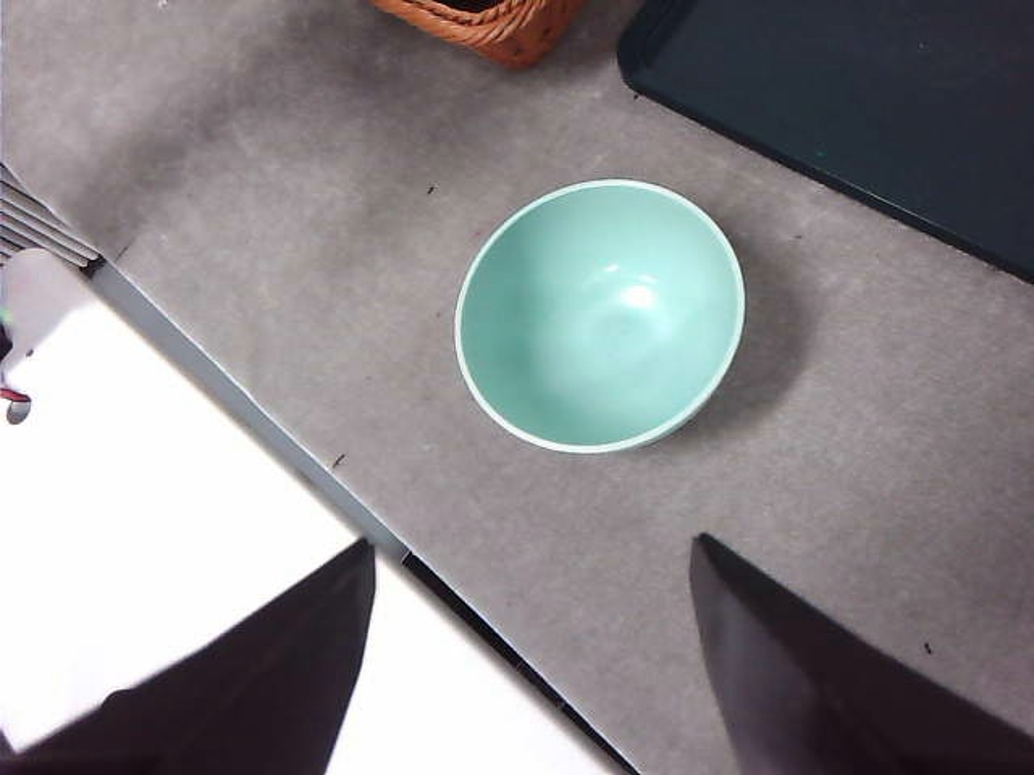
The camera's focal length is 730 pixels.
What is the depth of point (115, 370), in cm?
43.8
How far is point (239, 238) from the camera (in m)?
0.443
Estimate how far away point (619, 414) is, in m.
0.331
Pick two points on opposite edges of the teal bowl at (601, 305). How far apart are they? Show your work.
Real span ≈ 12.2 cm
Opposite edges: (456, 316), (743, 316)
Apparent span = 743 - 456 = 287 px
